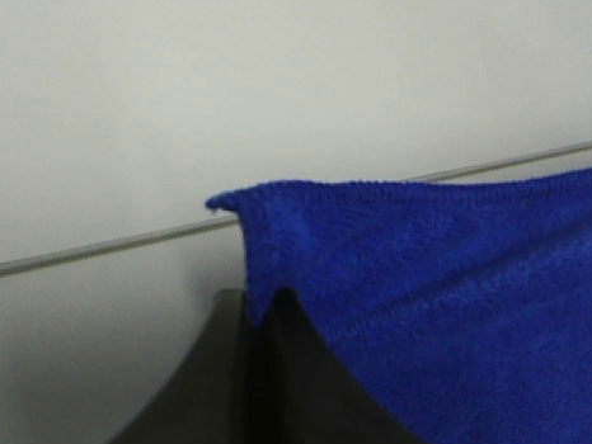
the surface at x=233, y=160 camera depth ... 8.9 inches
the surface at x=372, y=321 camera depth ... 8.1 inches
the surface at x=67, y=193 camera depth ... 7.8 inches
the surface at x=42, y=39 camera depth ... 8.7 inches
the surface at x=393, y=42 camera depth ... 11.1 inches
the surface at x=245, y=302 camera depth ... 4.4 inches
